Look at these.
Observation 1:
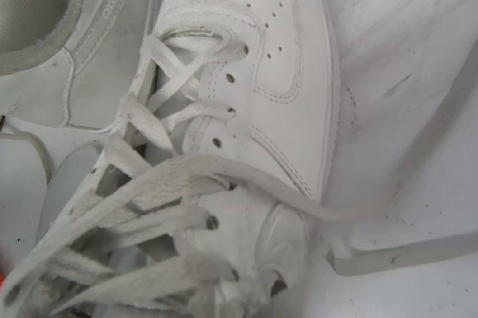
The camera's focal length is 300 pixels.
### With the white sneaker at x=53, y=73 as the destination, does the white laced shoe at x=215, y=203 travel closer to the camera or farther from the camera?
farther

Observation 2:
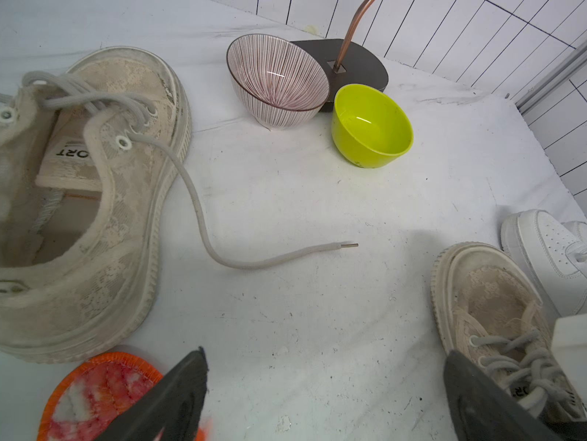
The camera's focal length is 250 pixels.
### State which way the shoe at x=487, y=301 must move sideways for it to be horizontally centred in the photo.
left

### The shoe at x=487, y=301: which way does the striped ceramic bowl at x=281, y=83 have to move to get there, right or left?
right

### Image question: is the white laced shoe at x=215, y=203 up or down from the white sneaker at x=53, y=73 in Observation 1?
down

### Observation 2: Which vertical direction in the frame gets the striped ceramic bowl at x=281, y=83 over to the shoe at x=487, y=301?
down

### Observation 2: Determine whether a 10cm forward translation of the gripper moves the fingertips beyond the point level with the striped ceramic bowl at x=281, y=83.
no

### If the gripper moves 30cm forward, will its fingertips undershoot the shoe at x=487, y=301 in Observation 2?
no

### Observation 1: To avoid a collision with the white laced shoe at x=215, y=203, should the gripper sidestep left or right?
right

